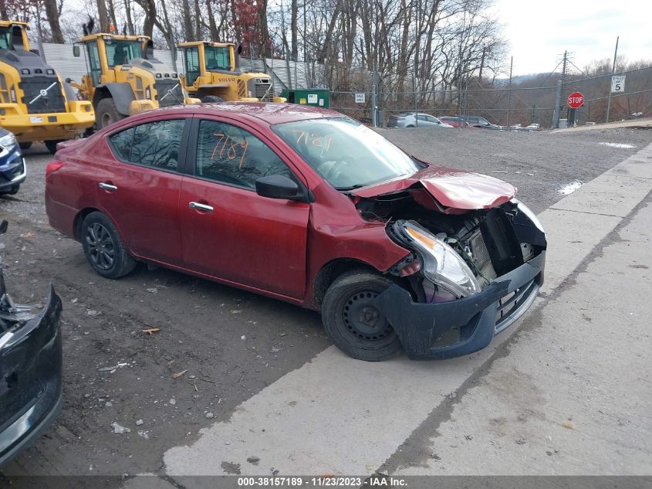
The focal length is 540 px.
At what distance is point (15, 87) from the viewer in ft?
36.7

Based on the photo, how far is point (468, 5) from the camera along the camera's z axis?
3528 cm

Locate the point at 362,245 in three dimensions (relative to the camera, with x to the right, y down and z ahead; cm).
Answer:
(24, 1, 354)

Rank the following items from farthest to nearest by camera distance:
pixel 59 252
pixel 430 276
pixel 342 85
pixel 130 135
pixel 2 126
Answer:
pixel 342 85 → pixel 2 126 → pixel 59 252 → pixel 130 135 → pixel 430 276

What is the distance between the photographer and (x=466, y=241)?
386 centimetres

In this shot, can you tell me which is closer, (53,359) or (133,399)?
(53,359)

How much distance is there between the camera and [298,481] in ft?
8.93

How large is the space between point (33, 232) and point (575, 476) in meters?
6.38

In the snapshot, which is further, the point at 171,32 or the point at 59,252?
the point at 171,32

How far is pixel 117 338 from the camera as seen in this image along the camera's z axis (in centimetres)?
412

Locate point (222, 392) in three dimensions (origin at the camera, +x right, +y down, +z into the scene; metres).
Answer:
(-0.66, 0.94, 3.44)

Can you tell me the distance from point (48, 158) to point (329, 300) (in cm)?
1114

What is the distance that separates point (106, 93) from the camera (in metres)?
14.4

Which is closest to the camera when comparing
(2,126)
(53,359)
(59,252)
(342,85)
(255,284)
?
(53,359)

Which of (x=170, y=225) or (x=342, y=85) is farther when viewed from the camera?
(x=342, y=85)

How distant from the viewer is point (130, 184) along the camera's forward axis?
4.70 meters

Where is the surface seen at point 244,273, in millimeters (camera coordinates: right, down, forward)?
(-633, 227, 4180)

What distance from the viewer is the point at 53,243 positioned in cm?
626

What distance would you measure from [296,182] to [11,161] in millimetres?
6063

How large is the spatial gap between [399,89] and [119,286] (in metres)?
28.2

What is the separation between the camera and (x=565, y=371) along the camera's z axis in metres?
3.65

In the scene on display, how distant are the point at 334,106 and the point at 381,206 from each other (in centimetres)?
2437

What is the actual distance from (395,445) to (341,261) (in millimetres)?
1307
